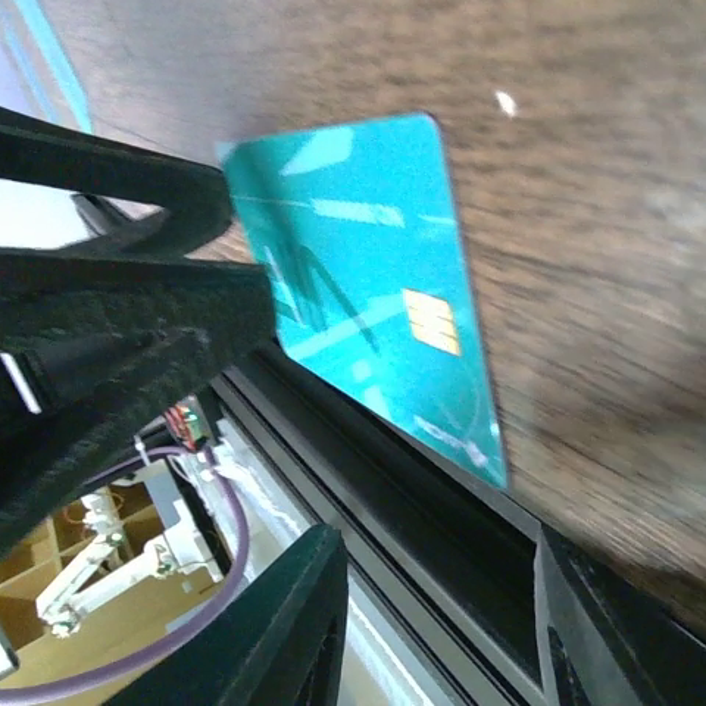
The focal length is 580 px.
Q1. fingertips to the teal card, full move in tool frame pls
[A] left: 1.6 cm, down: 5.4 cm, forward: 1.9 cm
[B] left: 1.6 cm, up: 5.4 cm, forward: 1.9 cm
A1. [B] left: 1.6 cm, up: 5.4 cm, forward: 1.9 cm

